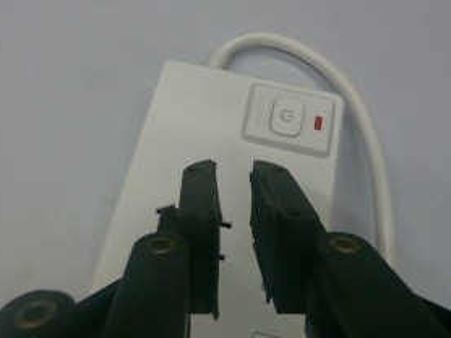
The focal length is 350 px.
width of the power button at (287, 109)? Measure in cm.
1.3
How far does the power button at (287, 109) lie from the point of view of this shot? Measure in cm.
15.1
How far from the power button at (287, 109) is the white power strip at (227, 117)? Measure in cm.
2.6
